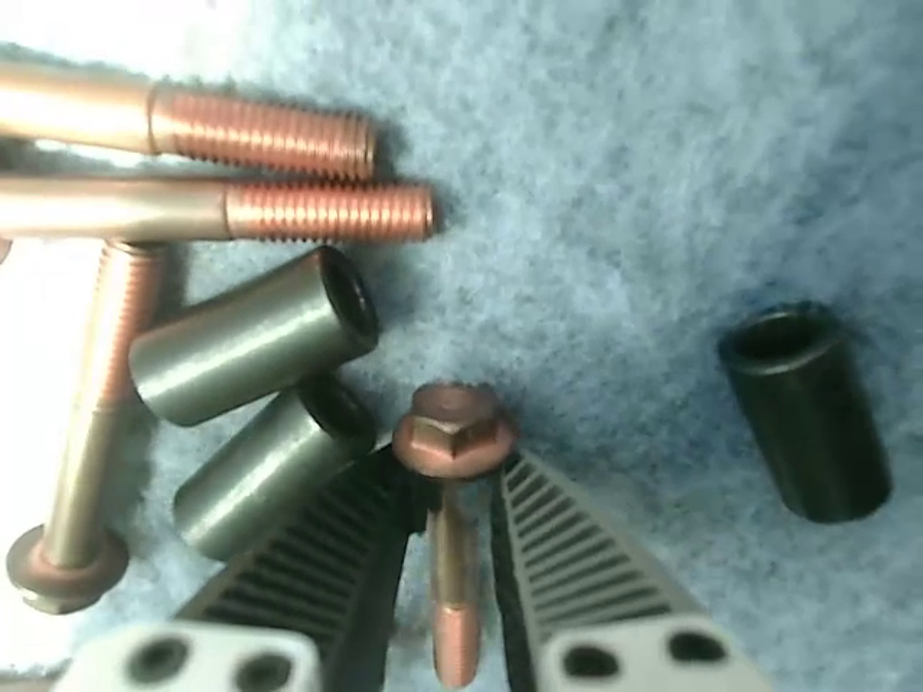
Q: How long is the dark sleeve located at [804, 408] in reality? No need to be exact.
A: 0.04m.
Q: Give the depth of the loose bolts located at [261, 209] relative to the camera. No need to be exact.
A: 0.10m.
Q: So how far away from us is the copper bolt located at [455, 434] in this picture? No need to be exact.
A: 0.10m.
